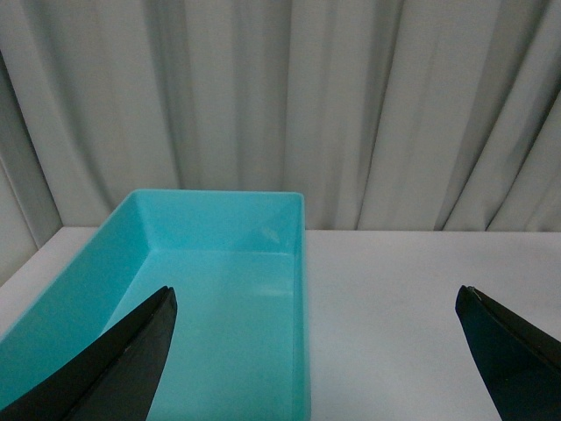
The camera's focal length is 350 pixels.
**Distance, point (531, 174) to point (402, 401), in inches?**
15.1 inches

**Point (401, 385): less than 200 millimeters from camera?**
no

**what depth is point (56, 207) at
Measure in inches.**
22.2 inches

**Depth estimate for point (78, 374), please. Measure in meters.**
0.066 meters

